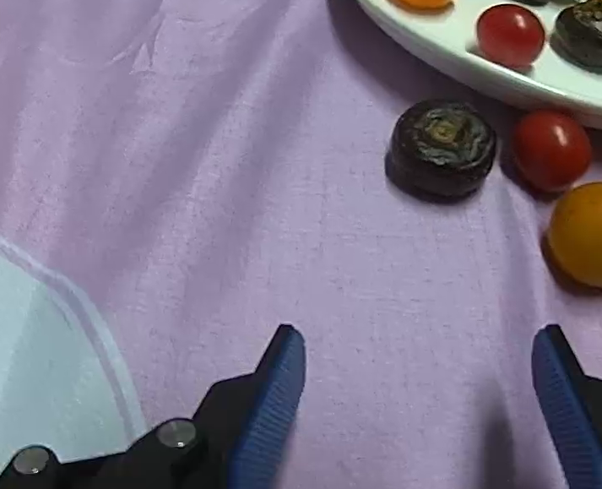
From where this photo was taken, how far away is the dark flat fruit at <442, 149> (centimeters)?

About 17.3 cm.

Can you tell how far the tomato at <550, 149> is from the camera (centimeters)?

16.7 cm.

is the surface at <306, 393> closer than 9 cm to the camera

No

farther from camera: the surface at <392, 230> or the surface at <30, 66>?

Farther: the surface at <30, 66>

